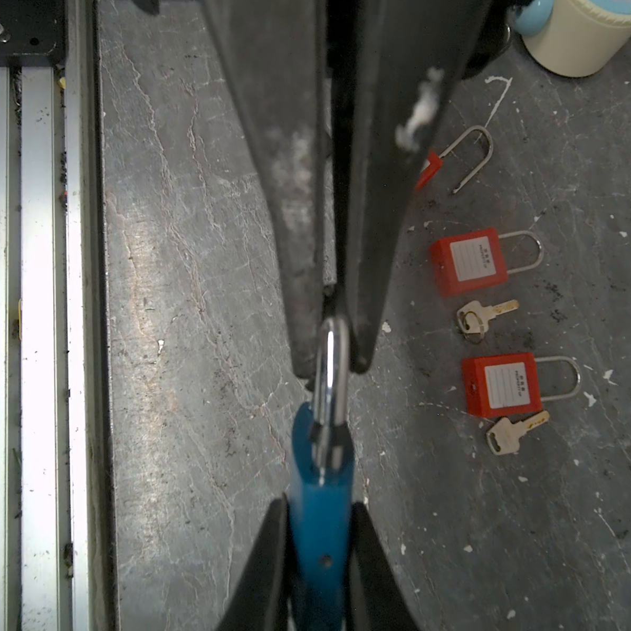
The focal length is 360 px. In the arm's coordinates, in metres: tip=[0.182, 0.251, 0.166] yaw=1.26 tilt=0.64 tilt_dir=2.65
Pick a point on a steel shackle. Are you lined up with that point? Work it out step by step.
Steel shackle: at (331, 354)
Spot straight below the gripper: (284, 429)
Error right in the picture ≈ 0.000 m
Error up in the picture ≈ 0.038 m
Picture right, in the arm's axes = (cos(yaw), sin(yaw)) = (cos(1.26), sin(1.26)) = (0.306, 0.952)
Picture up, in the arm's axes = (-sin(yaw), cos(yaw)) = (-0.952, 0.306)
Move = error right · picture right + error up · picture up = 0.000 · (0.306, 0.952) + 0.038 · (-0.952, 0.306) = (-0.036, 0.012) m
Target = tip + move = (0.182, 0.251) + (-0.036, 0.012) = (0.146, 0.263) m
Length of the move = √((-0.036)² + 0.012²) = 0.038 m
Lined up (within 0.02 m)? 0.038 ≥ 0.02, so no
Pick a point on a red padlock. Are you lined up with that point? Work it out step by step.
Red padlock: at (468, 262)
Spot straight below the gripper: (284, 429)
Error right in the picture ≈ 0.131 m
Error up in the picture ≈ 0.108 m
Picture right, in the arm's axes = (cos(yaw), sin(yaw)) = (cos(1.26), sin(1.26)) = (0.306, 0.952)
Picture up, in the arm's axes = (-sin(yaw), cos(yaw)) = (-0.952, 0.306)
Move = error right · picture right + error up · picture up = 0.131 · (0.306, 0.952) + 0.108 · (-0.952, 0.306) = (-0.063, 0.158) m
Target = tip + move = (0.182, 0.251) + (-0.063, 0.158) = (0.119, 0.409) m
Length of the move = √((-0.063)² + 0.158²) = 0.170 m
Lined up (within 0.02 m)? 0.170 ≥ 0.02, so no
